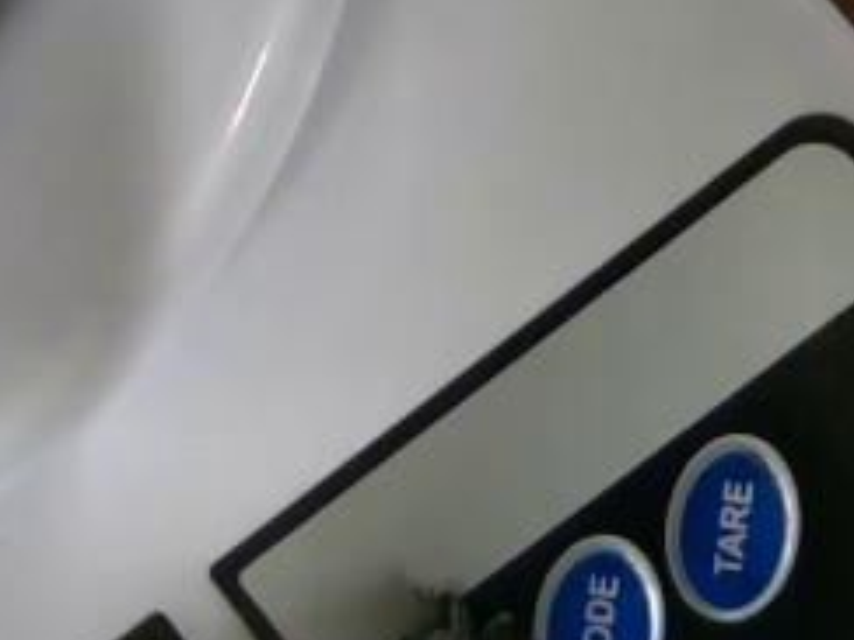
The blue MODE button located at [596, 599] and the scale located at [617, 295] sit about 2.6 centimeters from each other.
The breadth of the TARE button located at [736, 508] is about 1.1 centimeters.
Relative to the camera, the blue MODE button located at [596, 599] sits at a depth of 9.8 centimeters.
